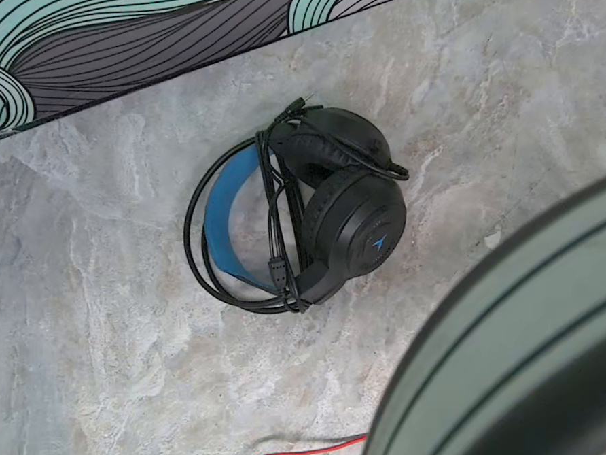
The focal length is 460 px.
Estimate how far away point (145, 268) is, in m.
0.499
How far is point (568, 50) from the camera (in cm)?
50.8
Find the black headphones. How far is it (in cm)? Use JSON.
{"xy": [328, 146], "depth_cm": 40.1}
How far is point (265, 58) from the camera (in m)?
0.554
